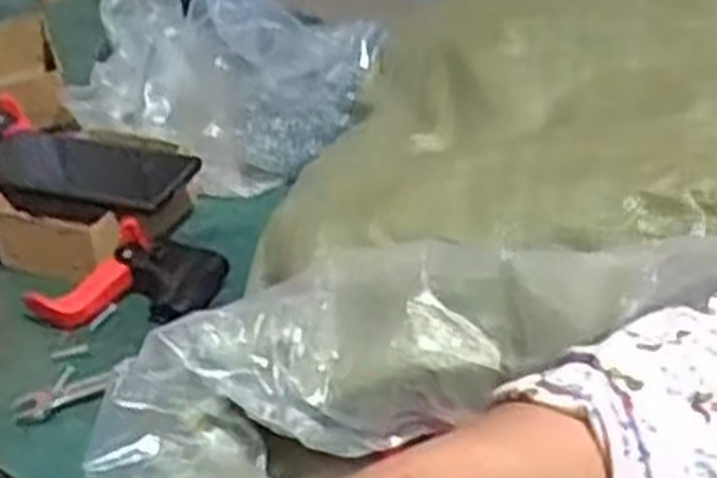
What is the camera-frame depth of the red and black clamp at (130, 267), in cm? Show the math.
Edge pixels: (23, 298), (224, 284)
Actual span across the line of sight ≈ 12.4 cm
Span in pixels = √((224 - 23)² + (298 - 284)²) = 201 px
Focal length ≈ 1090 px
Depth = focal length · actual span / span in pixels = 1090 · 12.4 / 201 = 67.2 cm
